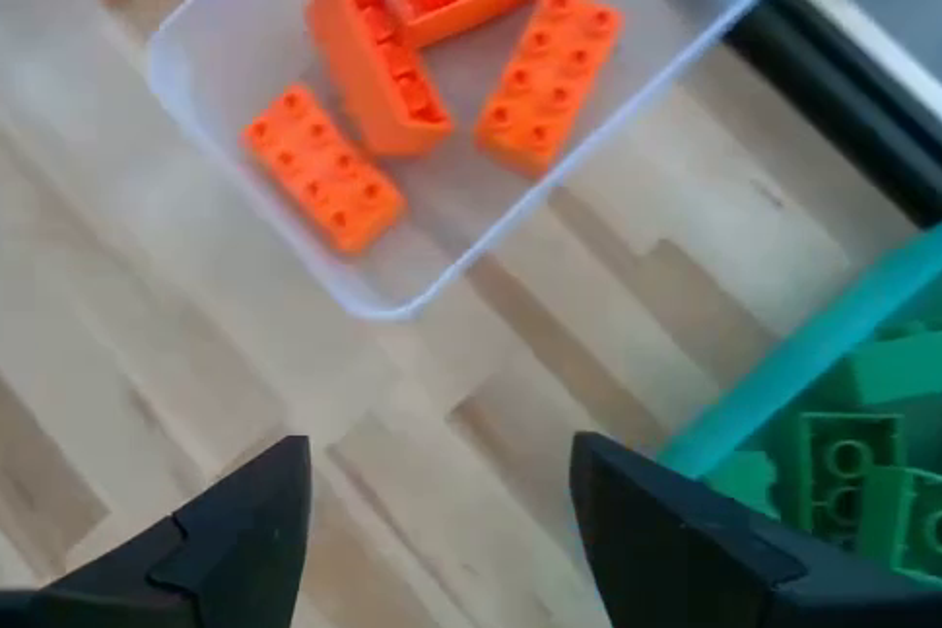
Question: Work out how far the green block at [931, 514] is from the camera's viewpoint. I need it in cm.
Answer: Maybe 19 cm.

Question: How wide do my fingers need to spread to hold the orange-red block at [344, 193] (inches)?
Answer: Somewhere near 1 in.

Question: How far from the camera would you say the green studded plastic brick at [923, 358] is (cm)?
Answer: Somewhere near 21 cm.

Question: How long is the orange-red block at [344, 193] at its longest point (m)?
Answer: Approximately 0.07 m.

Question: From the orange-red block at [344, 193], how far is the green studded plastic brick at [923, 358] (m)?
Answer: 0.21 m

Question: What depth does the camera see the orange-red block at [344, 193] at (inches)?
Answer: 9 in from the camera.

